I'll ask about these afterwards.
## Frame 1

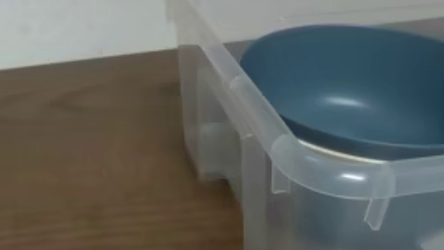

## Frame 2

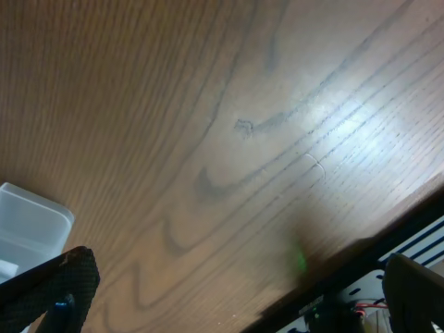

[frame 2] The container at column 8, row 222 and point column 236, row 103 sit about 26 centimetres from each other.
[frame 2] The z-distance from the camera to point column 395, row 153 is 25 centimetres.
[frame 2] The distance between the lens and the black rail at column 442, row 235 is 28 centimetres.
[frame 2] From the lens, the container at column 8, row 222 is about 30 centimetres away.
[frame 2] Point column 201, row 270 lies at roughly 36 centimetres from the camera.
